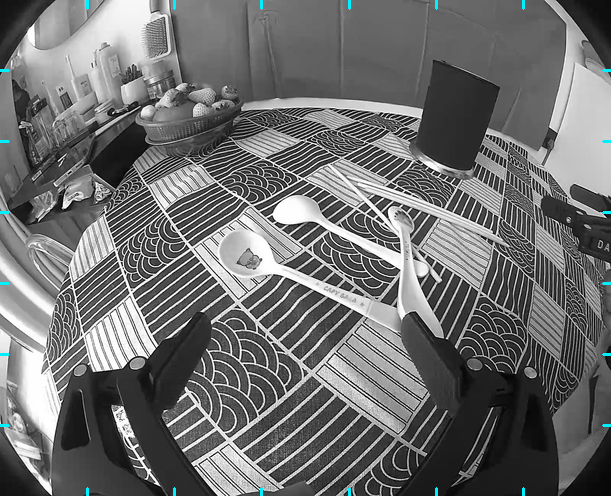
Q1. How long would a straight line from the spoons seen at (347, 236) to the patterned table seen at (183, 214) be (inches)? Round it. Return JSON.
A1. {"estimate_in": 7}

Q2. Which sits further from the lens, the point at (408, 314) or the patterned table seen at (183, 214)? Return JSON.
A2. {"estimate": "patterned table seen at (183, 214)"}

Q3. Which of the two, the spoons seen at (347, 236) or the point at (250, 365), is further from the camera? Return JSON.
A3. {"estimate": "spoons seen at (347, 236)"}

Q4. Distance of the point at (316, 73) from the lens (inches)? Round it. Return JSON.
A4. {"estimate_in": 17}

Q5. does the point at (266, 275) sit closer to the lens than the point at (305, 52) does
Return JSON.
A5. {"estimate": true}

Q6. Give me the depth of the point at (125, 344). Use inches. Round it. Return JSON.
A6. {"estimate_in": 5}

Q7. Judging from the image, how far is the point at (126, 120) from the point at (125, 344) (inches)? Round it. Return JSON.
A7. {"estimate_in": 18}

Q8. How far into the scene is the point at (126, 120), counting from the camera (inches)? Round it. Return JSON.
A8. {"estimate_in": 13}

